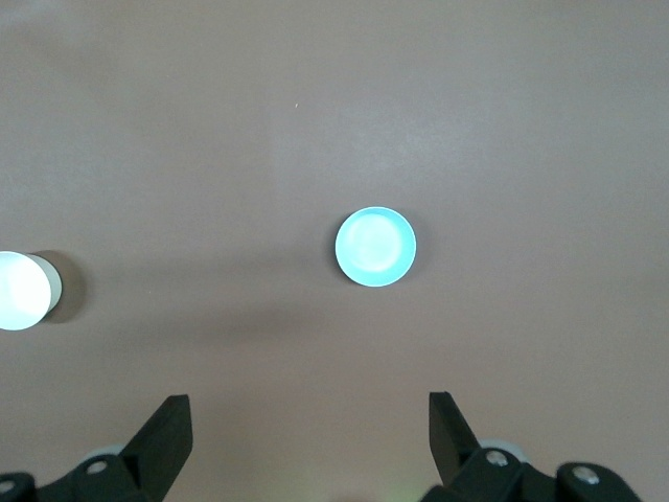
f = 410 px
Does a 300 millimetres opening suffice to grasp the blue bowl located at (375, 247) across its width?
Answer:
yes
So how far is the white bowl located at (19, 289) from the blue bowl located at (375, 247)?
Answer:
549 millimetres
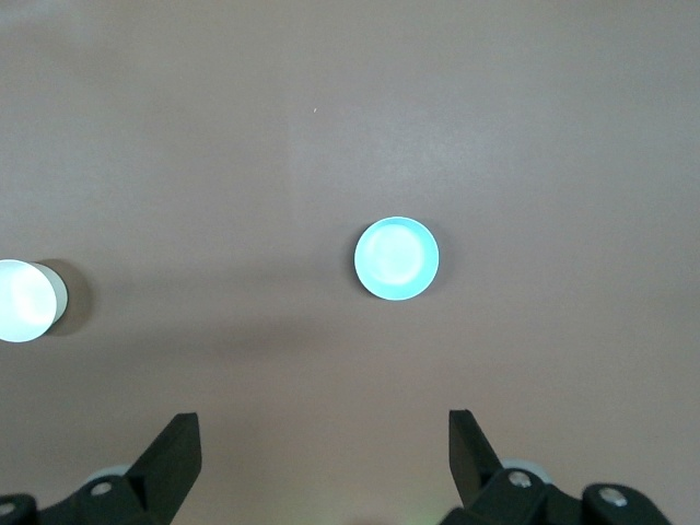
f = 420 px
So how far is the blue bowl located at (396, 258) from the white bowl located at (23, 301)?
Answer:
549 millimetres
